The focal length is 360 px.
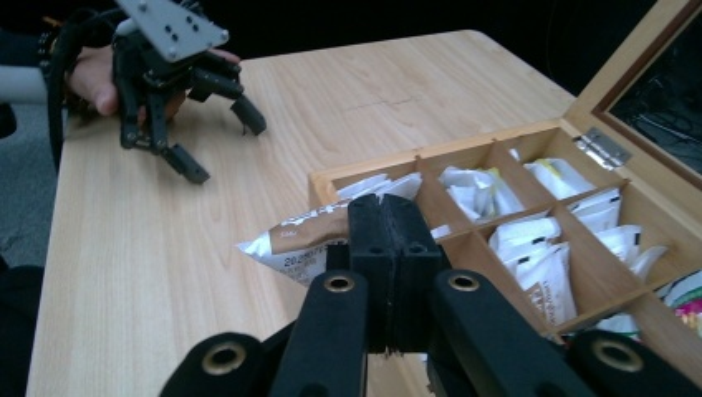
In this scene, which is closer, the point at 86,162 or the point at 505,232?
the point at 505,232

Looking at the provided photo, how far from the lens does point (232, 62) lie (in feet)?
1.198

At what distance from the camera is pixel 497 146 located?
0.282m

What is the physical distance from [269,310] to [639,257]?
0.260 metres

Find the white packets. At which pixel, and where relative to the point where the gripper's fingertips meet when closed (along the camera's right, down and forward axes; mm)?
(532, 248), offset (107, 26, 115)

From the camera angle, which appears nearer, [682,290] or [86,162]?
[682,290]

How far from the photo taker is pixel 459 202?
10.02 inches

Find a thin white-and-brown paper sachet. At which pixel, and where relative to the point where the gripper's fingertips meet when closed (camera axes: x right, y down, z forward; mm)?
[293,243], offset (-28, 9, 8)

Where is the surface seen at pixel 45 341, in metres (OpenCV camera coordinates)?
(-0.200, 0.094, 0.234)

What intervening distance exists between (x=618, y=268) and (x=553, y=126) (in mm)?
138

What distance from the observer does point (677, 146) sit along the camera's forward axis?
0.855 ft

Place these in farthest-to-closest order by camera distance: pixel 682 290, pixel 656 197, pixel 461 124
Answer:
1. pixel 461 124
2. pixel 656 197
3. pixel 682 290

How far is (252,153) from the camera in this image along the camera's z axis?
0.369 m

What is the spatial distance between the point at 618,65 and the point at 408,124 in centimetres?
19.9

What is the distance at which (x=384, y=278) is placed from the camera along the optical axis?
78 mm

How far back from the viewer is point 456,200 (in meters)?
0.235

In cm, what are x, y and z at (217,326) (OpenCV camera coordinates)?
(-9.1, 8.9, 24.7)

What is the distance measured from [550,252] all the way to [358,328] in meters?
0.213

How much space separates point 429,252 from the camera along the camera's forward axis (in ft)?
0.259
